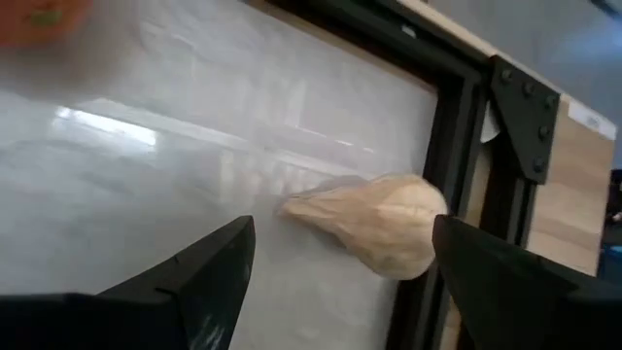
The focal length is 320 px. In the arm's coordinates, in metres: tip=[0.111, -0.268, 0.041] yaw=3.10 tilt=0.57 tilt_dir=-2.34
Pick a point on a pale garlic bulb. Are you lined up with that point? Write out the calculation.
Pale garlic bulb: pixel (384, 226)
Spot straight below the gripper: (331, 229)
Gap right in the picture: about 0.014 m
Gap up in the picture: about 0.002 m
Picture right, in the arm's axes = (cos(yaw), sin(yaw)) = (cos(3.10), sin(3.10)) = (-0.999, 0.042)
Picture up, in the arm's axes = (-sin(yaw), cos(yaw)) = (-0.042, -0.999)
Move = gap right * picture right + gap up * picture up = 0.014 * (-0.999, 0.042) + 0.002 * (-0.042, -0.999) = (-0.014, -0.001) m
Goal = tip + move = (0.111, -0.268) + (-0.014, -0.001) = (0.097, -0.269) m
Distance to move = sqrt((-0.014)^2 + (-0.001)^2) = 0.014 m
Lined up (within 0.02 m)? 0.014 < 0.02, so yes
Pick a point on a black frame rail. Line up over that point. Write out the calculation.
Black frame rail: pixel (457, 146)
Spot straight below the gripper: (331, 229)
Gap right in the picture: about 0.077 m
Gap up in the picture: about 0.038 m
Picture right, in the arm's axes = (cos(yaw), sin(yaw)) = (cos(3.10), sin(3.10)) = (-0.999, 0.042)
Picture up, in the arm's axes = (-sin(yaw), cos(yaw)) = (-0.042, -0.999)
Move = gap right * picture right + gap up * picture up = 0.077 * (-0.999, 0.042) + 0.038 * (-0.042, -0.999) = (-0.079, -0.035) m
Goal = tip + move = (0.111, -0.268) + (-0.079, -0.035) = (0.032, -0.303) m
Distance to move = sqrt((-0.079)^2 + (-0.035)^2) = 0.086 m
Lined up to begin with (within 0.02 m)? 0.086 >= 0.02, so no
